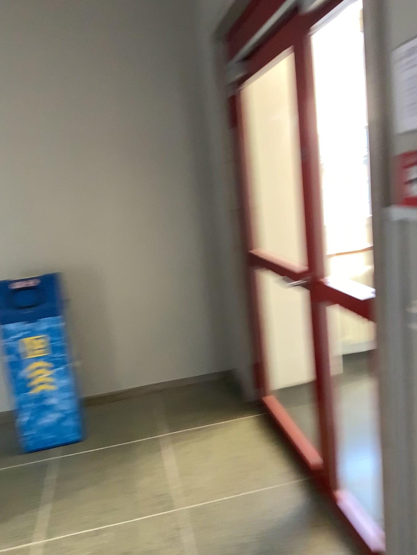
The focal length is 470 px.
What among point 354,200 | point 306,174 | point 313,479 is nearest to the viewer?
point 306,174

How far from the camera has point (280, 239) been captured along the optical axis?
10.6ft

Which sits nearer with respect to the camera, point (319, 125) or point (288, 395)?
point (319, 125)

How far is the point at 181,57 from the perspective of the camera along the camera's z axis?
3.25 m

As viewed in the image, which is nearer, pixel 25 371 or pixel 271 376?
pixel 25 371

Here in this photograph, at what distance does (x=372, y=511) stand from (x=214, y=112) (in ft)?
8.63

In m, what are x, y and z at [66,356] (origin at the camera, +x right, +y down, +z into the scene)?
(-0.88, 0.49, 2.94)

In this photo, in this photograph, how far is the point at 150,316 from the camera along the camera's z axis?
3.55 metres

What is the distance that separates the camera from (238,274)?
3300 mm

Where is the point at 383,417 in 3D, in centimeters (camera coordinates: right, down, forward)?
(53, 43, 143)

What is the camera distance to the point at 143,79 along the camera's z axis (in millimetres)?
3230

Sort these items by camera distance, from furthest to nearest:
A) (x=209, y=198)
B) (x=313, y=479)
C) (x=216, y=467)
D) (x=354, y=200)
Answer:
(x=354, y=200) → (x=209, y=198) → (x=216, y=467) → (x=313, y=479)

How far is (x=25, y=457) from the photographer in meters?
2.92

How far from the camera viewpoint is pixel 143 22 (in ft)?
10.4

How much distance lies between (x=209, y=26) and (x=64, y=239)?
176 cm

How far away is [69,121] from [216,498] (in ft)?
8.29

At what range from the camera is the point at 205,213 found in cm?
349

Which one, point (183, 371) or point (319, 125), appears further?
point (183, 371)

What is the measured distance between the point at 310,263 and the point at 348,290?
280mm

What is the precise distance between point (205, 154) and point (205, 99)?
38cm

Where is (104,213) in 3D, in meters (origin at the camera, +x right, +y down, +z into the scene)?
(-0.74, -0.46, 3.35)

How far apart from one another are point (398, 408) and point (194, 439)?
5.77 ft

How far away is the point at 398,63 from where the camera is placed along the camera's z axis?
45.7 inches
